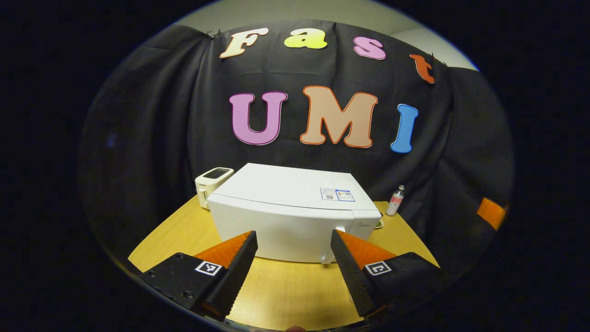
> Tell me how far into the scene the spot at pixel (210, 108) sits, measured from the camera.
26.3 inches.
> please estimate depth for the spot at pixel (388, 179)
26.3 inches.
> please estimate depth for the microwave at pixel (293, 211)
10.6 inches.
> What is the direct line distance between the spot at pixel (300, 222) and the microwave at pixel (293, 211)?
1.2 inches.
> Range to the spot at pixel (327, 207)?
11.3 inches.
